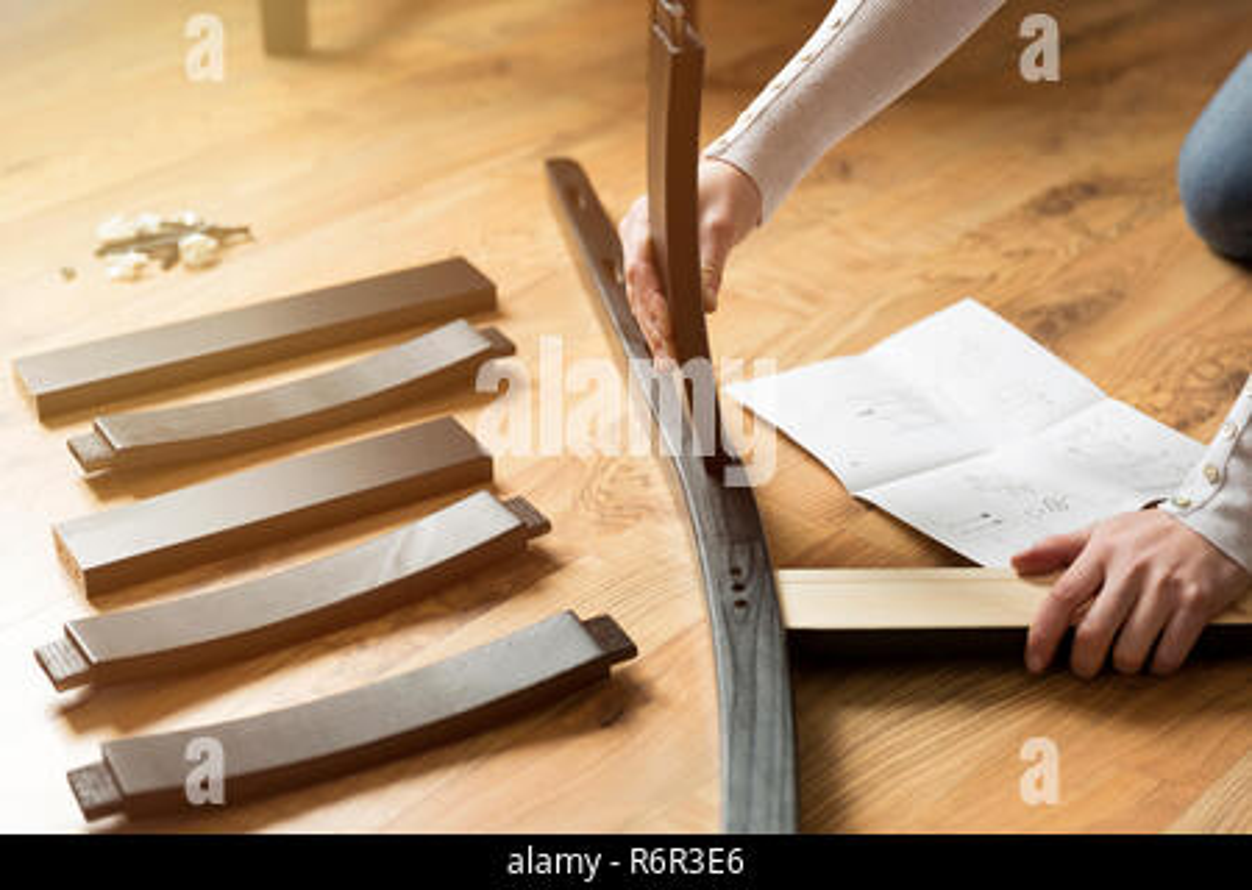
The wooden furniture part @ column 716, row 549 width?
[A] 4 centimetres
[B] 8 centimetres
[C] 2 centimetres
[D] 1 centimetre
A
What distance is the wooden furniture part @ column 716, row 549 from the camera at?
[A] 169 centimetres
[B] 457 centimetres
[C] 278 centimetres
A
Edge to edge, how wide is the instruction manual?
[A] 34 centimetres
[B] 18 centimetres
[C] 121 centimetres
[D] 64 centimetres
B
